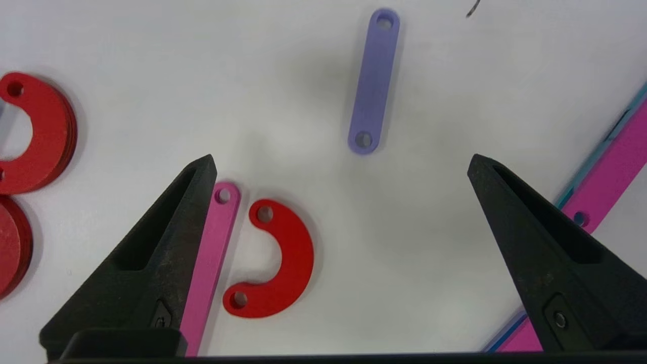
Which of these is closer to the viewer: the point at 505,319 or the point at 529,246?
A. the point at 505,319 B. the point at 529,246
B. the point at 529,246
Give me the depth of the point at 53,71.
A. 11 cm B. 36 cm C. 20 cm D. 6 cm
C. 20 cm
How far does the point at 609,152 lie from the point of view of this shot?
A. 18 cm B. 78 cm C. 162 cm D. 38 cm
A. 18 cm
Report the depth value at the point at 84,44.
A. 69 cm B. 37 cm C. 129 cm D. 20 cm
D. 20 cm
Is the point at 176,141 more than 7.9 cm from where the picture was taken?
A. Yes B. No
A. Yes
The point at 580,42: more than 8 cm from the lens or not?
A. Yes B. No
A. Yes
